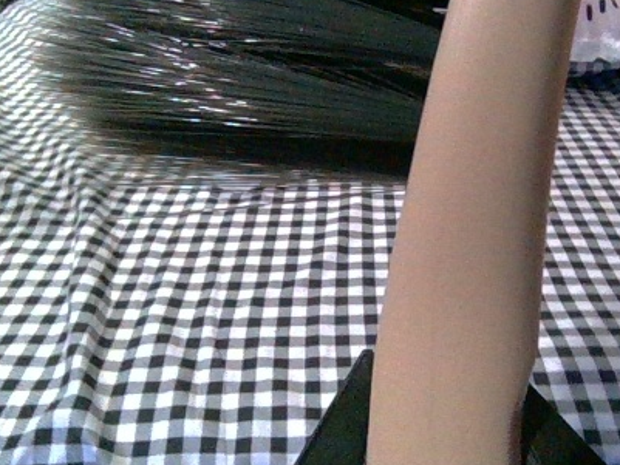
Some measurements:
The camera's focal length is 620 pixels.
From where this photo was taken, how far away is the surface at (497, 47)? Measure in millimeters. A rough figure will do.
81
Not the pixel distance, the real one: how far is the surface at (34, 272) from the brush @ (268, 11)? Measure in millimeters. A rough figure will do.
482
Which object lies further away from the lens, the surface at (34, 272) or the brush @ (268, 11)?
surface at (34, 272)
If I drew a straight line from the surface at (407, 263) to the surface at (497, 47), how long would it be? Measure in millimeters. A rough figure will do.
32
What's the camera depth reading for the surface at (160, 48)? Measure in millimeters. A rough figure will do.
130
Quick one: depth of the surface at (422, 414)? Measure in millimeters. A rough figure will do.
73
